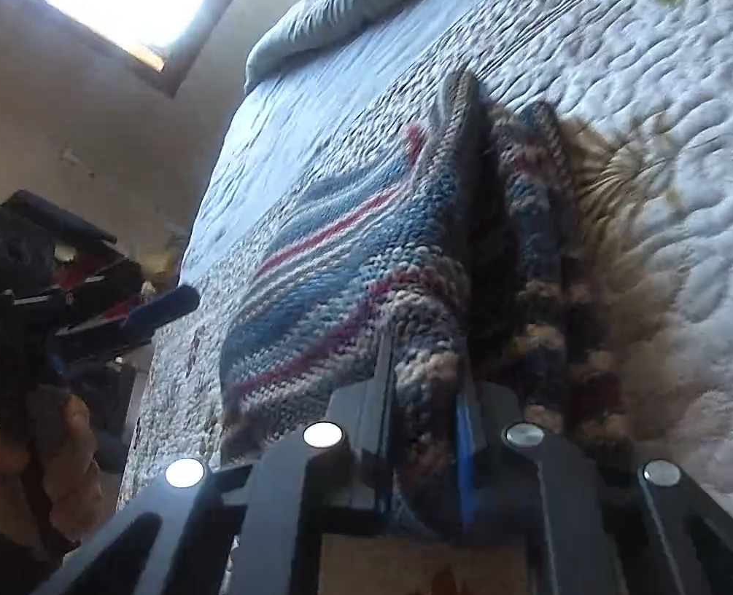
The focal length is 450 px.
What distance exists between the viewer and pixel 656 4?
18.6 centimetres

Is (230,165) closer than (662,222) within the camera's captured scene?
No

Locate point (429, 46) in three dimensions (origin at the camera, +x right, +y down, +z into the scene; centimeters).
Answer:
(6.9, -29.7, 47.0)

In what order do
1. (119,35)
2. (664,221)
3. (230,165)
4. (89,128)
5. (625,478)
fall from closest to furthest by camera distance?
(625,478), (664,221), (230,165), (119,35), (89,128)

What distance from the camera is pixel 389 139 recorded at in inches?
17.64

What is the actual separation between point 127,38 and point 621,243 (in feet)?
8.436

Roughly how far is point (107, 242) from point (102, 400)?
80.2 centimetres

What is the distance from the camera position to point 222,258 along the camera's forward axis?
0.890m

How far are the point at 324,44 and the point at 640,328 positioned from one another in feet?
3.453

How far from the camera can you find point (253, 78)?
141.3 cm

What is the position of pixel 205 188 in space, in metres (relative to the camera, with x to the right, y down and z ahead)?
(-1.026, -0.655, 2.628)

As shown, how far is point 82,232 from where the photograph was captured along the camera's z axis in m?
1.945

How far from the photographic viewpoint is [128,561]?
0.193 feet

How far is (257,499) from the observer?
0.228 feet

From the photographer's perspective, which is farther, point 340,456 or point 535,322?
point 535,322

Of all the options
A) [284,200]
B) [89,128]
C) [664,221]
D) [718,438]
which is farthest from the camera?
[89,128]

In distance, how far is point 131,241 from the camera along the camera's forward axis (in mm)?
2624

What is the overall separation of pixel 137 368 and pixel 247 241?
4.967ft

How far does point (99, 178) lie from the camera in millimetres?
2503

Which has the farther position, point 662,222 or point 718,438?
point 662,222

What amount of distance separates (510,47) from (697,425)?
1.044 feet

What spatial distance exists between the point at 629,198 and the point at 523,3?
0.831 ft

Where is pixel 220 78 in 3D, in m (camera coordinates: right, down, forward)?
(-0.777, -1.082, 2.001)
